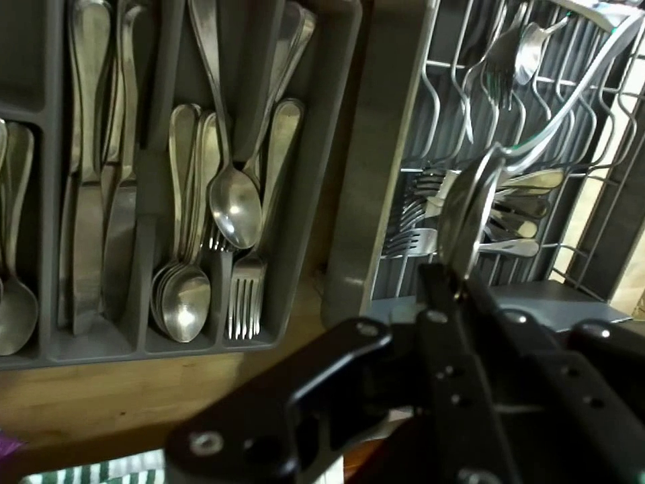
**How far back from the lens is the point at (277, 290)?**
Around 45.7 cm

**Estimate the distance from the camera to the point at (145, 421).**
Around 48.9 cm

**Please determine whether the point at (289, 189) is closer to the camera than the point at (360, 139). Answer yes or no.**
No

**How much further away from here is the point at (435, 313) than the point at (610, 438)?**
Around 5.2 cm

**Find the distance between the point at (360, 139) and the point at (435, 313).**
Around 26.0 cm

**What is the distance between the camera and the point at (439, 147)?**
Around 39.9 cm

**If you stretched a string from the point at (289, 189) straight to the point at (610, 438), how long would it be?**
Around 37.3 cm

